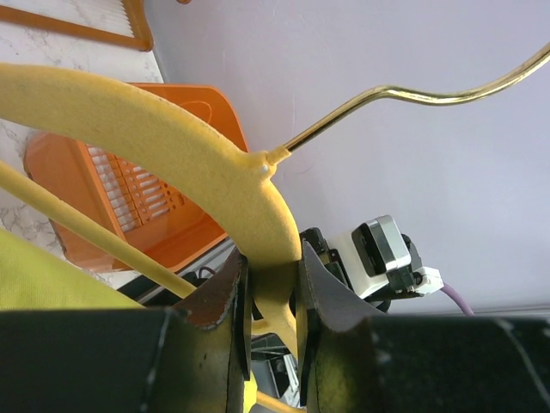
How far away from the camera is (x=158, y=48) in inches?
33.55

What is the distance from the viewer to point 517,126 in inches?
24.06

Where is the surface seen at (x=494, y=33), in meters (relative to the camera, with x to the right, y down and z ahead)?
(0.378, -0.307, 0.587)

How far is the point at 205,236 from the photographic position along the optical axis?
0.62 metres

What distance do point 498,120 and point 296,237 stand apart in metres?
0.67

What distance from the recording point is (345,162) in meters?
0.76

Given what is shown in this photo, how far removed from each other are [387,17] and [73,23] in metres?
0.58

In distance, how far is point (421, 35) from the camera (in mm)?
632

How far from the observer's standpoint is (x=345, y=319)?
0.227 ft

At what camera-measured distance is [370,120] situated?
0.71 m

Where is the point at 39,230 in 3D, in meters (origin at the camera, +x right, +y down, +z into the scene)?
(-0.355, 0.033, 0.491)

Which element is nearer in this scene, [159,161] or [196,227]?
[159,161]

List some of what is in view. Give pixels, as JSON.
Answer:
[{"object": "hanger", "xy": [172, 138]}]

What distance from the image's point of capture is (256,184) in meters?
0.10

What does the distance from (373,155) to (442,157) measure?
137 millimetres

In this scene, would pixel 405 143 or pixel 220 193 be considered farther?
pixel 405 143

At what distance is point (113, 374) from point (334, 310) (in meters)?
0.05

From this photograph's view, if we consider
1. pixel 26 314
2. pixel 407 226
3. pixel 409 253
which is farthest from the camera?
pixel 407 226
